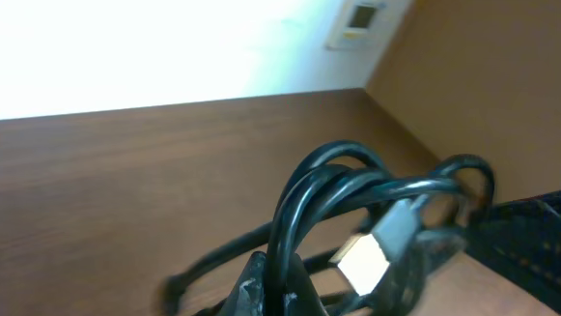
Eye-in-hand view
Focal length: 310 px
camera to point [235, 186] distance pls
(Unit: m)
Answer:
Roughly 0.546 m from the viewpoint.
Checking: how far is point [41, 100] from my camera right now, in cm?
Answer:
Around 50.5 cm.
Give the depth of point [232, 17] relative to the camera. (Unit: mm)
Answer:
578 mm.
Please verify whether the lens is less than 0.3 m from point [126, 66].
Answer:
No
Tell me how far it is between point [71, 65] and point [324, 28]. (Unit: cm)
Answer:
~51.0 cm
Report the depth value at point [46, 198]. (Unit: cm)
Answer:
Looks like 42.8 cm.
